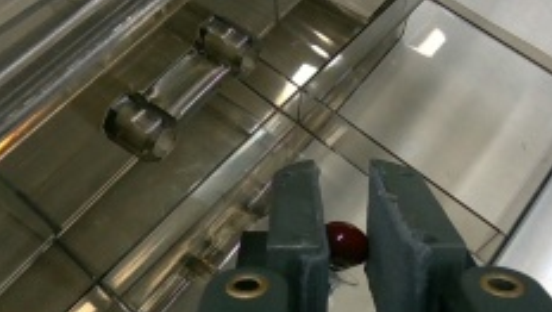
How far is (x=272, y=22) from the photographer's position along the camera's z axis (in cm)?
13.1

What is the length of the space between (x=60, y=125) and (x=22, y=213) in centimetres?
1.8

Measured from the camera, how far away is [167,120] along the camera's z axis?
0.328ft

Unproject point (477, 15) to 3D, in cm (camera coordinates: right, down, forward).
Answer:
(9.1, -6.4, 23.1)

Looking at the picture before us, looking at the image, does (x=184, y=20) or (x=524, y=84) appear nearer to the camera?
(x=184, y=20)

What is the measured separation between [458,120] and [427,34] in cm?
4.6

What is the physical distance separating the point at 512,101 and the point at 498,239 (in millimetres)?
63

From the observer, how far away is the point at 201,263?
0.169 meters

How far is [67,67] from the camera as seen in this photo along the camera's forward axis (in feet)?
0.284

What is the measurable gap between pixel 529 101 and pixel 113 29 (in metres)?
0.174

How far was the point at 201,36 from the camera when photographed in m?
0.108

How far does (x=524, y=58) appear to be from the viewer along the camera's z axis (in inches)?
8.55

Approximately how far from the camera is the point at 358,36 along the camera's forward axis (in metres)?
0.181

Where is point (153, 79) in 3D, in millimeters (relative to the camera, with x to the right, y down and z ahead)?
(-24, -15, 102)

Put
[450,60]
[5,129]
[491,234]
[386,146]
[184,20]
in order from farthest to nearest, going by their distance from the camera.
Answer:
[450,60], [386,146], [491,234], [184,20], [5,129]

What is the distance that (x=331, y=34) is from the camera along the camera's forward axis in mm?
224

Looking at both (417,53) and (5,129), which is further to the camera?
(417,53)

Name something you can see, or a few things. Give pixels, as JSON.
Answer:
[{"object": "small red bead", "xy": [343, 239]}]
